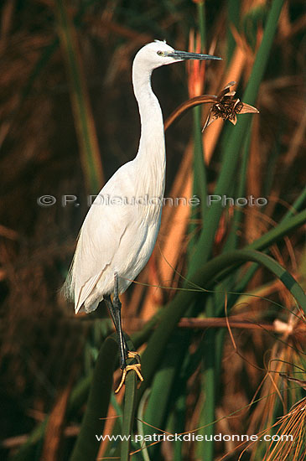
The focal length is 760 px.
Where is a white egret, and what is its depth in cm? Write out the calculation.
Location: (127, 209)
Edge pixels: (119, 387), (164, 43)
Size in pixels = sqrt((164 - 119)^2 + (387 - 43)^2) = 347 px
Physical size ≈ 54.0 cm
Depth = focal length * physical size / size in pixels = 760 * 54.0 / 347 = 118.3 cm
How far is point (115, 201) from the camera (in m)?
1.175
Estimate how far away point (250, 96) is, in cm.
135.9
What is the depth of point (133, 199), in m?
1.176
